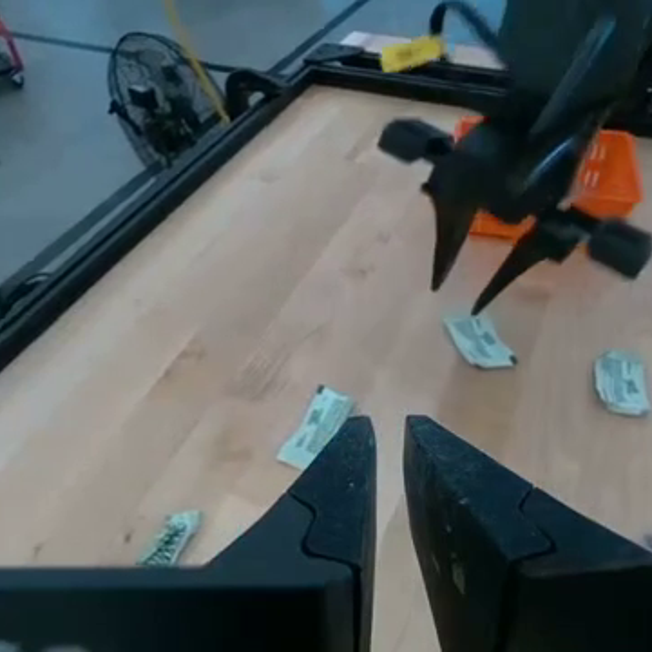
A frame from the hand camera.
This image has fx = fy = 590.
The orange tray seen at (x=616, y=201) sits 42.3 cm from the gripper's fingertips.
